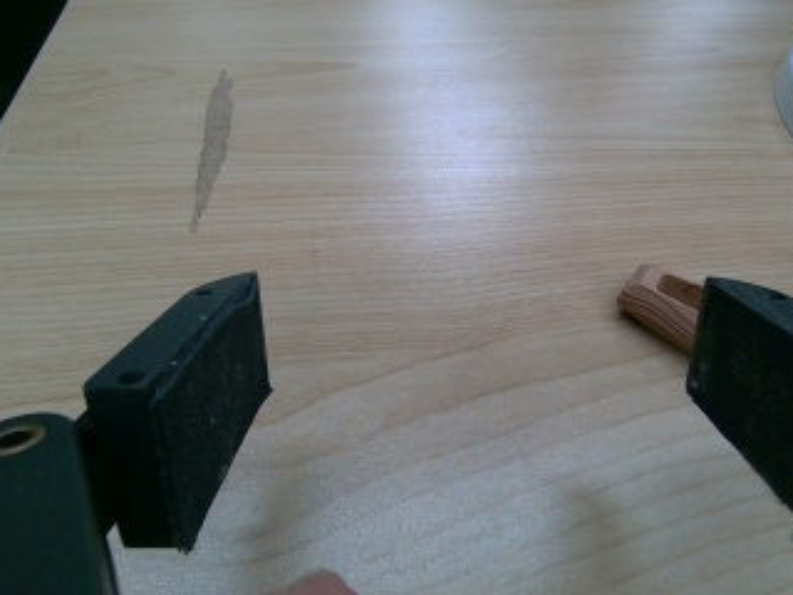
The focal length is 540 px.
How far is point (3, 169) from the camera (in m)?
0.17
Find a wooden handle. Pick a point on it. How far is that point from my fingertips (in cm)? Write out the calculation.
Where the fingertips would meet: at (471, 307), depth ≈ 11.2 cm
Wooden handle: at (657, 298), depth ≈ 13.9 cm
Ahead = object depth - fingertip depth = 13.9 - 11.2 = 2.7 cm
Right of the fingertips ≈ 5.1 cm
Down from the fingertips ≈ -0.2 cm
Straight-line distance = √(ahead² + right² + down²) = √(2.7² + 5.1² + (-0.2)²) = 5.8 cm
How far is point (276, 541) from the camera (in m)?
0.11
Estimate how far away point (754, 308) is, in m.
0.08
